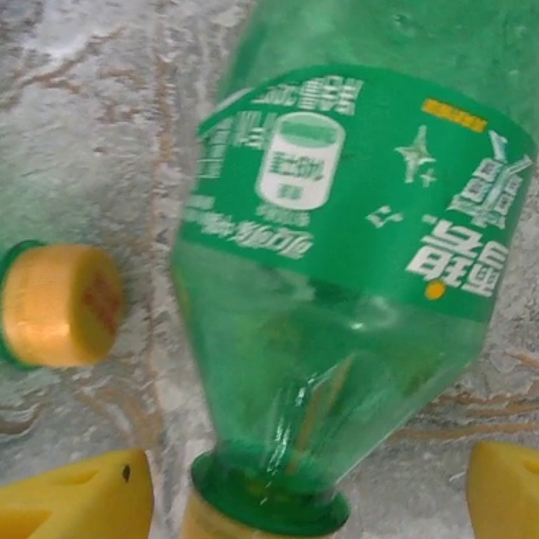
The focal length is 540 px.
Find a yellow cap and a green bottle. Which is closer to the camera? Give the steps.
Yellow cap: pixel (60, 300), depth ~ 11.8 cm
Green bottle: pixel (371, 136), depth ~ 7.4 cm
Comparison: 7.4 < 11.8
Answer: green bottle
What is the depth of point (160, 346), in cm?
14.7
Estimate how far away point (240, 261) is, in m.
0.080
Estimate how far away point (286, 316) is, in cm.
7.9
